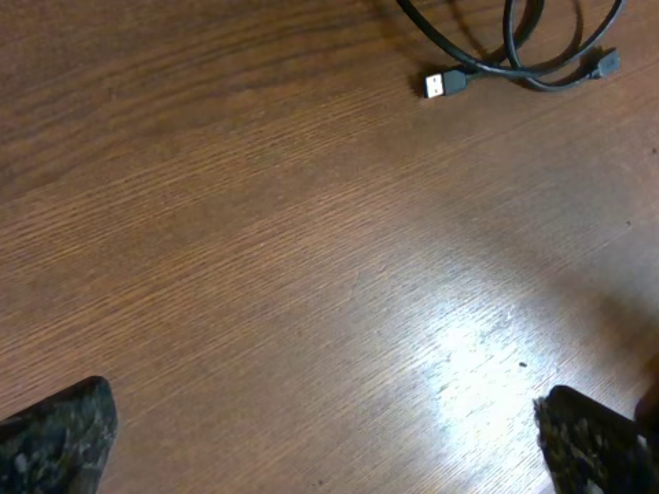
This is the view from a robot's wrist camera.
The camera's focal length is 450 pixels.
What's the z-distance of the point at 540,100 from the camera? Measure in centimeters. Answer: 30.1 centimeters
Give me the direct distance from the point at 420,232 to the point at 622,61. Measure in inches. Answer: 9.0 inches
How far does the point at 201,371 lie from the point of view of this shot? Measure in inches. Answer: 8.5 inches
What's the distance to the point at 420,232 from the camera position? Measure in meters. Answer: 0.263 meters
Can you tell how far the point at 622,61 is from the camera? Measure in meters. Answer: 0.333 meters
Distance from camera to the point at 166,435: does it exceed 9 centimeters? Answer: yes
